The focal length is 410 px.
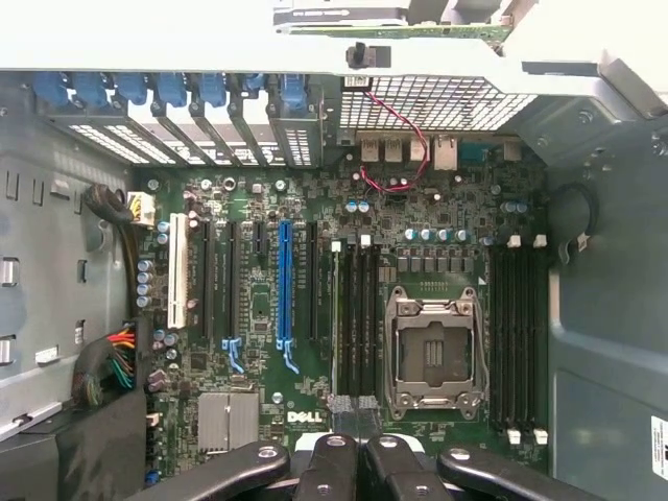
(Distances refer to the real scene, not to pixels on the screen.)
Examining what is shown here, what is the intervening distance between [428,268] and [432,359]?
0.231 ft

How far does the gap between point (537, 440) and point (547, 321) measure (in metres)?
0.090

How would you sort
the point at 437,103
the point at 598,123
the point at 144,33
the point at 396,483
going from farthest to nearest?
the point at 437,103, the point at 598,123, the point at 144,33, the point at 396,483

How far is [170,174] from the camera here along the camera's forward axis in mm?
323

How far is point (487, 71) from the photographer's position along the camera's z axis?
179 mm

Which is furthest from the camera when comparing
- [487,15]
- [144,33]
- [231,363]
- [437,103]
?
[487,15]

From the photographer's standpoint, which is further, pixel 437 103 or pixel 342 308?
pixel 342 308

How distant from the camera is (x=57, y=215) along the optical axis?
23.6cm

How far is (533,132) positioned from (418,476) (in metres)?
0.244

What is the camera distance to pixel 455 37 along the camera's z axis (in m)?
0.273

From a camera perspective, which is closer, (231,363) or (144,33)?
(144,33)

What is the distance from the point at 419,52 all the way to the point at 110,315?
10.38 inches

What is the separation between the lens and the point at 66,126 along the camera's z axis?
0.753 ft

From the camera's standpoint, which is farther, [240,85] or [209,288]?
[209,288]

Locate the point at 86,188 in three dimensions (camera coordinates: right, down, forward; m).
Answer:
(-0.159, -0.043, 0.263)

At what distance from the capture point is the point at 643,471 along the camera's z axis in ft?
0.742

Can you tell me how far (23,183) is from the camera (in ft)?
0.682

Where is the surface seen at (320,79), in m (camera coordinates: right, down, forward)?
(-0.006, -0.091, 0.212)

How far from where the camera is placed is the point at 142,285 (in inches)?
12.23

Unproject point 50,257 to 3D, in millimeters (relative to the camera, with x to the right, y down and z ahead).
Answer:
(-160, 1, 230)

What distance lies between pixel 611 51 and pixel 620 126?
0.124ft

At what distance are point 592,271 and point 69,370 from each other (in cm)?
34.1

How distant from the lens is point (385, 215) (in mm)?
324
